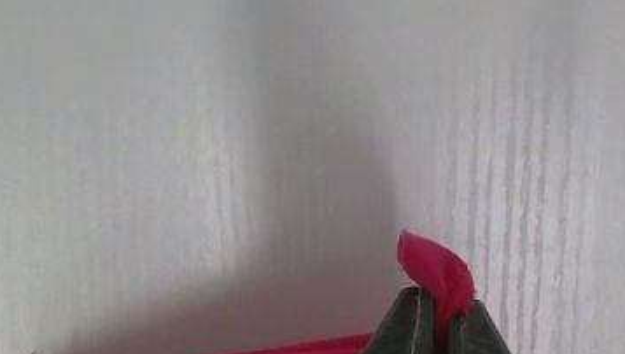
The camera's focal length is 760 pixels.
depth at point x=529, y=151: 188 millimeters.
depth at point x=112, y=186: 194 millimeters.
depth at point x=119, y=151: 192 millimeters.
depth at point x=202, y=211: 195 millimeters.
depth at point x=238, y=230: 195 millimeters.
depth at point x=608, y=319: 197 millimeters.
